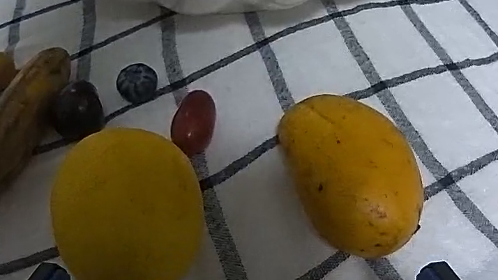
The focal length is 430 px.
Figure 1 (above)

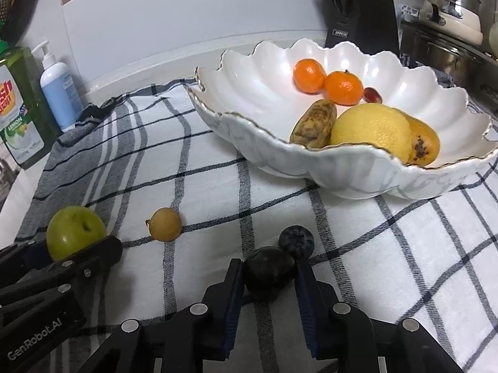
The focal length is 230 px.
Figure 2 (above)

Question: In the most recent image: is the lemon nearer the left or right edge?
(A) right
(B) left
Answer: A

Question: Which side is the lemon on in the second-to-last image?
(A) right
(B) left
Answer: B

